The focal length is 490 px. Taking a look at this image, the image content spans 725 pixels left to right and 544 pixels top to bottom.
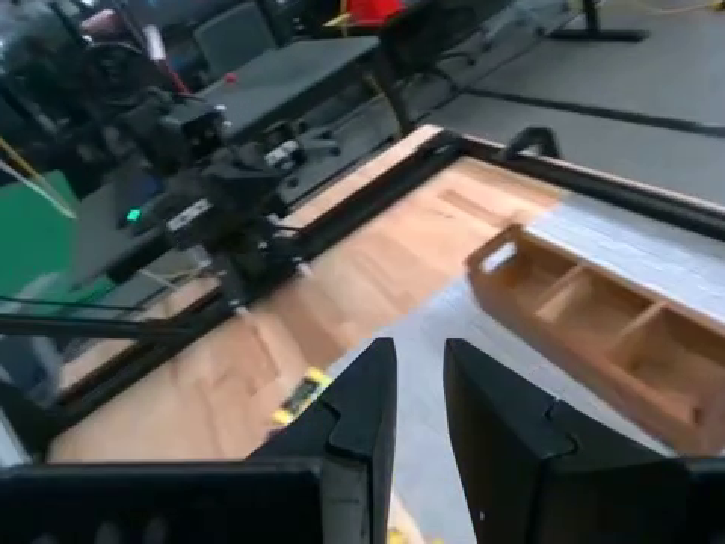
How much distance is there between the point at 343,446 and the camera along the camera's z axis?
0.061m

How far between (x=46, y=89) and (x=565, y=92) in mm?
3183

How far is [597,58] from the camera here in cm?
288.7

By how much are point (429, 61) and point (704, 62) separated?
2.013 m

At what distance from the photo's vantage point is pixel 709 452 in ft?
0.994

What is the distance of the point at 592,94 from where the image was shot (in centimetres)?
258.3

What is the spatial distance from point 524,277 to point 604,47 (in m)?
3.114

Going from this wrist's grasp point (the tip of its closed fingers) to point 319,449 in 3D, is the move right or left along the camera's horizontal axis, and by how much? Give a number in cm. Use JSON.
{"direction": "left", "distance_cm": 1.9}

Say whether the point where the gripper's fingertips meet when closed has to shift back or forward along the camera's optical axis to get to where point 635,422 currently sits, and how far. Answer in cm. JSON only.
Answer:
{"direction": "forward", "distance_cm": 24.0}

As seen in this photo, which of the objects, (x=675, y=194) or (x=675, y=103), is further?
(x=675, y=103)

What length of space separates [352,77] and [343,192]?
1.120 feet

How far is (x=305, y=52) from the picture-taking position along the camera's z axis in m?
1.281

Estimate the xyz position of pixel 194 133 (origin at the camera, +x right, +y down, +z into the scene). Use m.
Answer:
(-0.172, -0.141, 0.507)

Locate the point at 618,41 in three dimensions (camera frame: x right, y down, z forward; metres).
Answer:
(1.569, -1.411, 2.938)

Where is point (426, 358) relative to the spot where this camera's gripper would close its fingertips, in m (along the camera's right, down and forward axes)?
(0.050, 0.068, 0.381)

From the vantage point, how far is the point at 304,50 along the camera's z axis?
4.295 feet

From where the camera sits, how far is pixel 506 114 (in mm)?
2928

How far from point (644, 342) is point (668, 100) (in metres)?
2.362

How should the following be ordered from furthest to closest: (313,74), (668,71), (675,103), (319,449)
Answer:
(668,71) → (675,103) → (313,74) → (319,449)

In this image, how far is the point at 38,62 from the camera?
3.094 m

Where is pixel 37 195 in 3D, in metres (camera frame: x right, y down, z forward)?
(-2.050, -0.481, 3.141)

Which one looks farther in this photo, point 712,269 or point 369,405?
point 712,269

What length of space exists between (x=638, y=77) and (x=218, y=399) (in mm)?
2757

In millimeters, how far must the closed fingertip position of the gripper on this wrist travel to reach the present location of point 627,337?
306

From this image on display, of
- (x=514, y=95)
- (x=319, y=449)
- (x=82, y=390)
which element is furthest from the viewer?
(x=514, y=95)

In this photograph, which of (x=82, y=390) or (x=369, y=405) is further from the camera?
(x=82, y=390)

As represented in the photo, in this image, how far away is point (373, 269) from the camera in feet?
2.130
